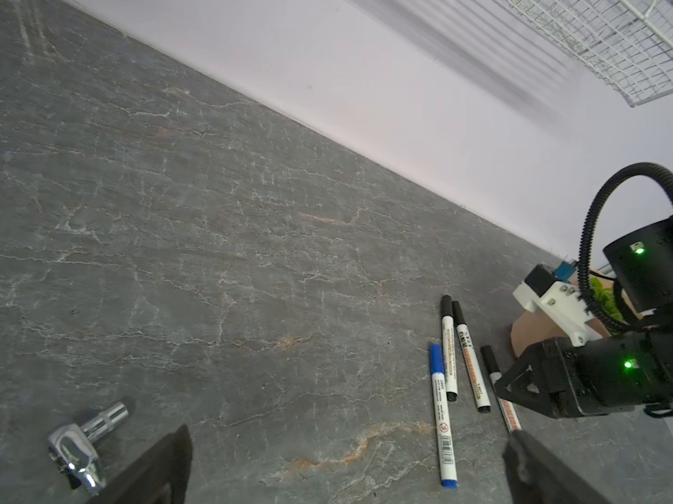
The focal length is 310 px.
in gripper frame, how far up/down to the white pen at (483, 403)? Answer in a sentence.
The gripper's vertical error to the white pen at (483, 403), expressed in its own frame, is 19.8 cm down.
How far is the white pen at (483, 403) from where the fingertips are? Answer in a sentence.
Measured from the fingertips, the white pen at (483, 403) is 32.7 cm away.
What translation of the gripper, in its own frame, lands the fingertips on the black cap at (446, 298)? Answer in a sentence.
The fingertips will meet the black cap at (446, 298) after a gripper-frame move of 15.2 cm right, 13.4 cm down and 31.0 cm forward.
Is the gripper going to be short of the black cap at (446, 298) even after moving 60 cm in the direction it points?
No
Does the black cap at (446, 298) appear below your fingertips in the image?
No.
